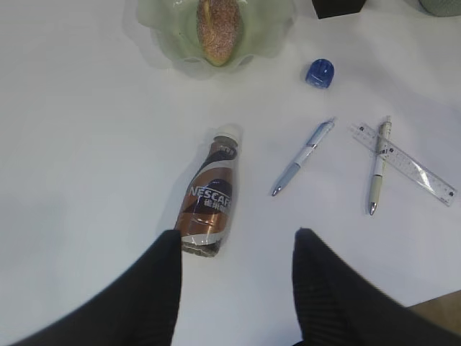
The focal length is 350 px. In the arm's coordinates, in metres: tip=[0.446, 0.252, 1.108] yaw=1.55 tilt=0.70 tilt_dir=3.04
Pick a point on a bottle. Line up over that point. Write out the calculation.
Bottle: at (207, 203)
Going straight down, the gripper lands at: (215, 274)
Gap right in the picture ≈ -0.013 m
Gap up in the picture ≈ 0.076 m
Picture right, in the arm's axes = (cos(yaw), sin(yaw)) = (cos(1.55), sin(1.55)) = (0.021, 1.000)
Picture up, in the arm's axes = (-sin(yaw), cos(yaw)) = (-1.000, 0.021)
Move = gap right × picture right + gap up × picture up = -0.013 × (0.021, 1.000) + 0.076 × (-1.000, 0.021) = (-0.076, -0.011) m
Goal = tip + move = (0.446, 0.252) + (-0.076, -0.011) = (0.370, 0.241) m
Length of the move = √((-0.076)² + (-0.011)²) = 0.077 m
Lined up before moving (within 0.02 m)? 0.077 ≥ 0.02, so no
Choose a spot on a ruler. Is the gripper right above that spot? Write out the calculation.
Ruler: at (364, 133)
Going straight down, the gripper lands at: (215, 274)
Gap right in the picture ≈ 0.206 m
Gap up in the picture ≈ 0.191 m
Picture right, in the arm's axes = (cos(yaw), sin(yaw)) = (cos(1.55), sin(1.55)) = (0.021, 1.000)
Picture up, in the arm's axes = (-sin(yaw), cos(yaw)) = (-1.000, 0.021)
Move = gap right × picture right + gap up × picture up = 0.206 × (0.021, 1.000) + 0.191 × (-1.000, 0.021) = (-0.187, 0.210) m
Goal = tip + move = (0.446, 0.252) + (-0.187, 0.210) = (0.259, 0.462) m
Length of the move = √((-0.187)² + 0.210²) = 0.281 m
Lined up (within 0.02 m)? 0.281 ≥ 0.02, so no
